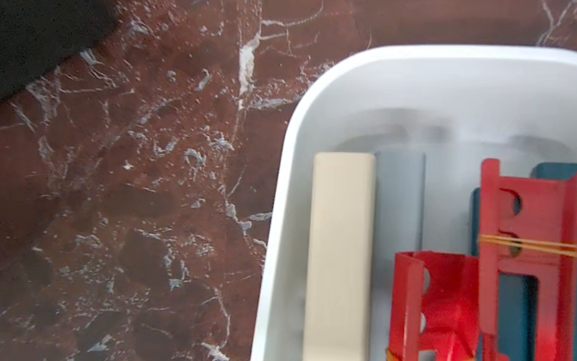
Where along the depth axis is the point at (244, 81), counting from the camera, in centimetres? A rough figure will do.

30 centimetres.

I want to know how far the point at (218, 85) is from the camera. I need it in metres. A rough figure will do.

0.30 metres.

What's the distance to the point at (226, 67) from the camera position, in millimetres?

305 millimetres.

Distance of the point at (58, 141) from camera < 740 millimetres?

Yes.

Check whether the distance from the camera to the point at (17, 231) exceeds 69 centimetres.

No.

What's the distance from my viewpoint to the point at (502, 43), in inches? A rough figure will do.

10 inches.

